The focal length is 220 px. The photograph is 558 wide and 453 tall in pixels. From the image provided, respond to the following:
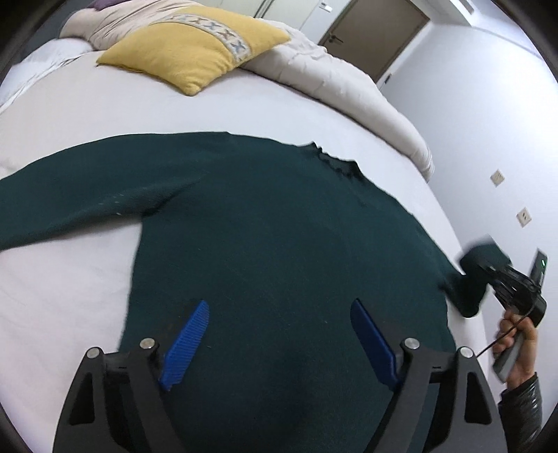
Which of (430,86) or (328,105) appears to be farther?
(430,86)

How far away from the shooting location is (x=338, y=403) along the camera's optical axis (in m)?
0.15

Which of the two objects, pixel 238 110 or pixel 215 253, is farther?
pixel 238 110

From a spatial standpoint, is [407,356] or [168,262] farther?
[168,262]

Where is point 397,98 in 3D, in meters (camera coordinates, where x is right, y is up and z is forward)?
(1.384, 1.686, 1.829)

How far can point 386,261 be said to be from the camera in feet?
0.95

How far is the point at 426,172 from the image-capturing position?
796 millimetres

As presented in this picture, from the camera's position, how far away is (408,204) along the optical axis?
500 millimetres

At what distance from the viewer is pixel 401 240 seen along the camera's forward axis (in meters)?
0.34

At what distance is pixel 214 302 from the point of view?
0.518 feet

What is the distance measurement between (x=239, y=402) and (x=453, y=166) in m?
1.85

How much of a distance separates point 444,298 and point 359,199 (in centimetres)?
27.6

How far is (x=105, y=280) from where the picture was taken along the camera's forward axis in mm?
128

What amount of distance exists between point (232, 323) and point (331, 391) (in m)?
0.11

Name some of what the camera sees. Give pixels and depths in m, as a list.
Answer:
- dark green sweater [279, 237]: 0.221 m
- white bed [244, 105]: 0.393 m

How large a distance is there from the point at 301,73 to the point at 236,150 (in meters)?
0.56

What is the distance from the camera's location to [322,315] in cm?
19.4

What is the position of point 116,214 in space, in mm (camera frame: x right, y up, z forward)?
(-148, 24, 151)
